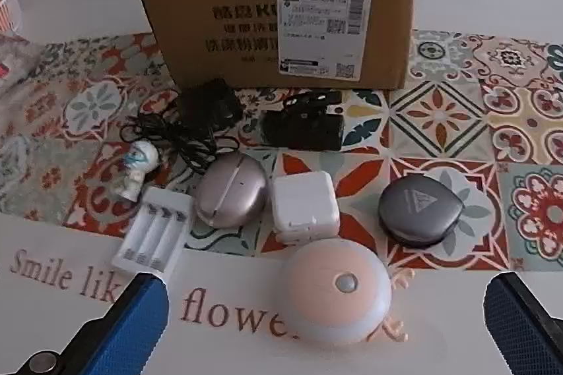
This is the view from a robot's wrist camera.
Would a gripper entering from the right border of the photo reach the dark grey case @ (418, 213) sooner than one entering from the left border?

Yes.

To move the dark grey case @ (418, 213) farther from the frame's centre, would a right or left pan of the camera help?

Left.

If you flipped this picture across its vertical axis, on which side of the white cube charger would the black adapter be: left or right?

Right.

Tallying items from right to left across the image, does the black adapter get tallied before the white cube charger?

No.

Sweeping your gaze down the frame from its upper edge, which would you notice first, the peach round lamp or the black adapter?

The black adapter.

If the camera can't move and both are equally far away, which of the dark grey case @ (418, 213) or the cardboard box @ (214, 25) would need a more wide-angle setting to fill the picture?

The cardboard box.

